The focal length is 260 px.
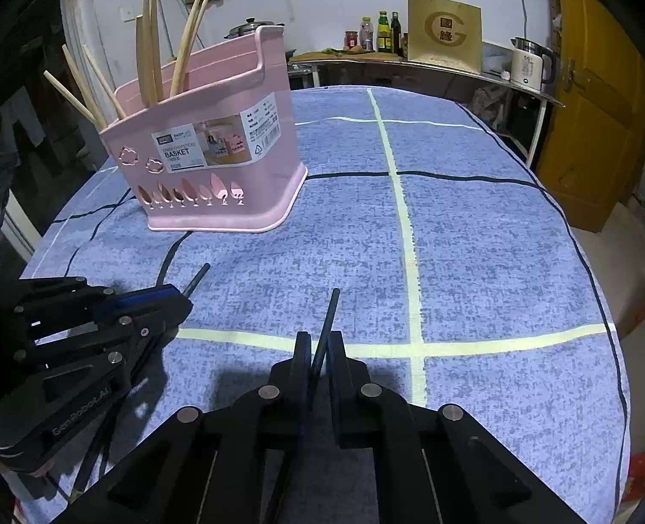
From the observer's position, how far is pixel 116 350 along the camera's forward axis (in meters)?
0.081

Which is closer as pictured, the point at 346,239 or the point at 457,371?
the point at 457,371

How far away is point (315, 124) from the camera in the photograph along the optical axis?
0.316m

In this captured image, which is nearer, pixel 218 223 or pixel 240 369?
pixel 240 369

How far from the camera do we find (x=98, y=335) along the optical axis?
0.080 meters

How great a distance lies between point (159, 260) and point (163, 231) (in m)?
0.036

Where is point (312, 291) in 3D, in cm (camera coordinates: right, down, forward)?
(-0.6, 1.6, 14.6)

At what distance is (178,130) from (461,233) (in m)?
0.197

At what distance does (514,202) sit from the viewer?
0.584ft

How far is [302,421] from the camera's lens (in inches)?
2.60

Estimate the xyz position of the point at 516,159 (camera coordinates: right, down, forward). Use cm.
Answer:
(23.6, -12.8, 23.5)

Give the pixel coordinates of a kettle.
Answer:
[528,65]

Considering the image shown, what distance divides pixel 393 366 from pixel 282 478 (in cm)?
7.4

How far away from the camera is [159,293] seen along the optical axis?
131mm

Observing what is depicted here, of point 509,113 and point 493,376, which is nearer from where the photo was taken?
point 493,376

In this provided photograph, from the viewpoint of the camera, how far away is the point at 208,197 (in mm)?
176

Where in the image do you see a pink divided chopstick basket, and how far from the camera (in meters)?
(215, 167), 0.153 meters

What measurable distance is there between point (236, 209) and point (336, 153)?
5.02 inches

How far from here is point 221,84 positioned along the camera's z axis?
0.107m
